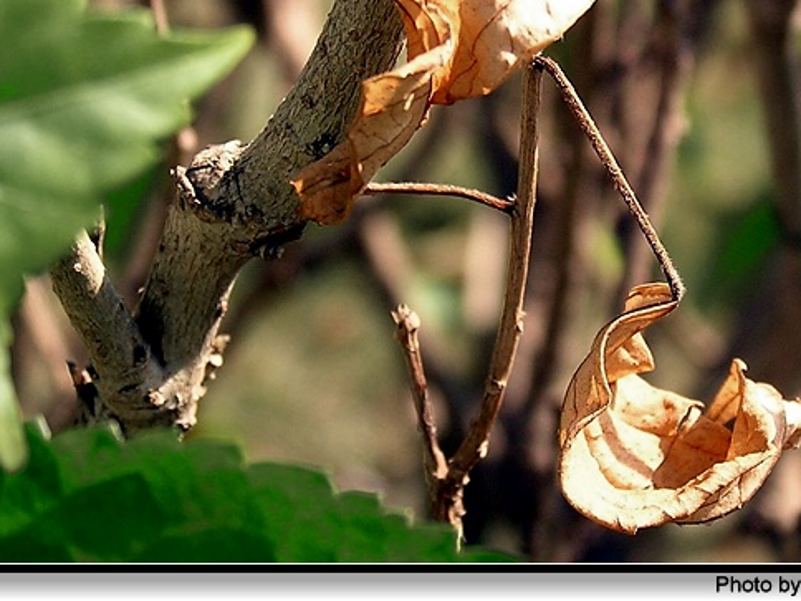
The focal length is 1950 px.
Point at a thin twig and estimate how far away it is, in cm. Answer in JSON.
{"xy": [508, 313], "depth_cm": 29.0}
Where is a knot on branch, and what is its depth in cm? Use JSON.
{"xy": [209, 181], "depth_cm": 28.5}
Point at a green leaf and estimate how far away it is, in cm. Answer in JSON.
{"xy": [172, 510], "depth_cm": 28.8}
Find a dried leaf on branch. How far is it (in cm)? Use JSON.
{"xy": [439, 58], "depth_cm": 25.1}
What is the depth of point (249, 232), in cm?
28.4
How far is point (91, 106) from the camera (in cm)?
23.1
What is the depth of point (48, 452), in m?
0.288
